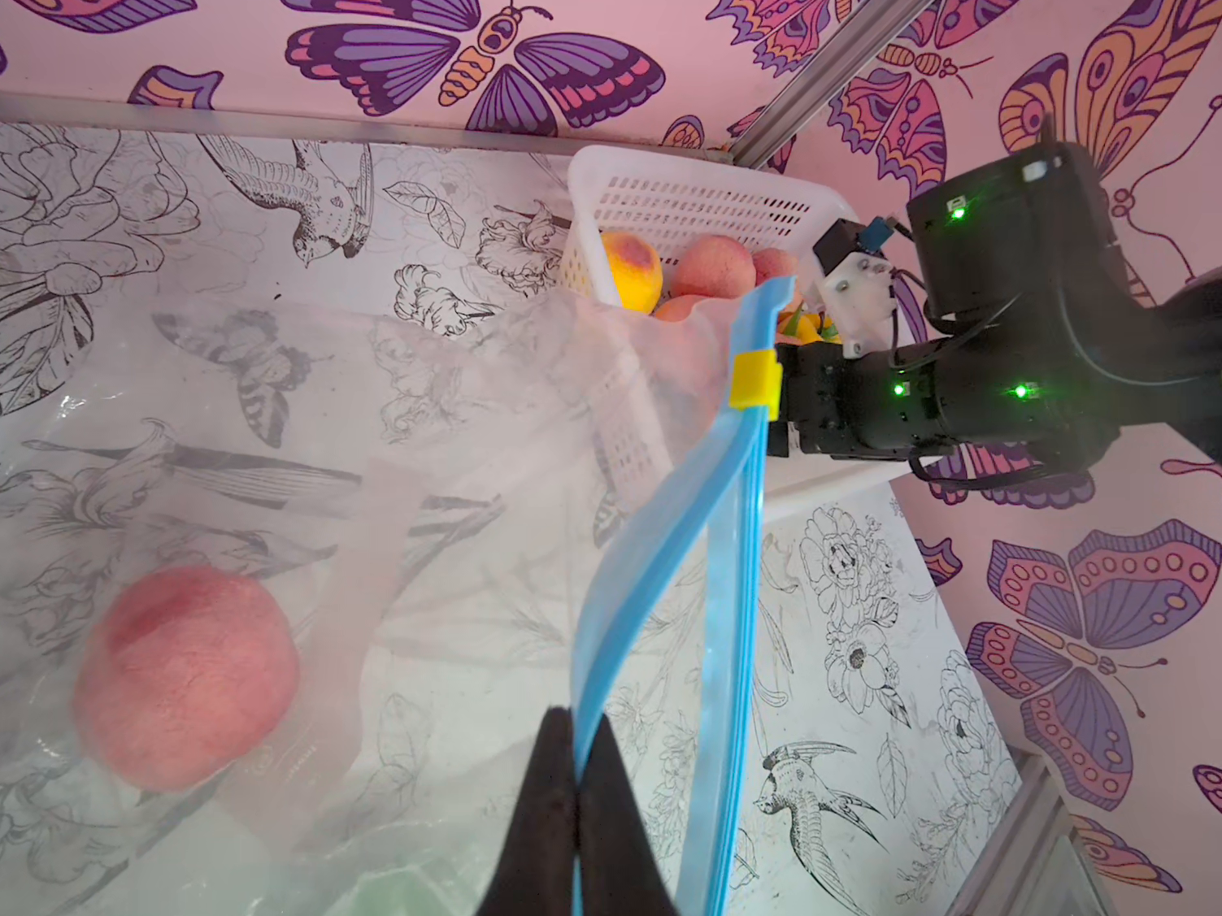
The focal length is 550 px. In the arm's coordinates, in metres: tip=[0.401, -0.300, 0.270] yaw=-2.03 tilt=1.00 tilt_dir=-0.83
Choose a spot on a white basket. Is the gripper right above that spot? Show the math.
White basket: at (666, 199)
Spot straight below the gripper: (348, 712)
Error right in the image ≈ 0.157 m
Error up in the image ≈ 0.330 m
Image right, in the arm's axes = (cos(yaw), sin(yaw)) = (cos(-2.03), sin(-2.03)) = (-0.443, -0.896)
Image up, in the arm's axes = (-sin(yaw), cos(yaw)) = (0.896, -0.443)
Move = error right · image right + error up · image up = 0.157 · (-0.443, -0.896) + 0.330 · (0.896, -0.443) = (0.226, -0.287) m
Goal = tip + move = (0.401, -0.300) + (0.226, -0.287) = (0.627, -0.587) m
Distance to move = √(0.226² + (-0.287)²) = 0.365 m
Lined up (within 0.02 m)? 0.365 ≥ 0.02, so no
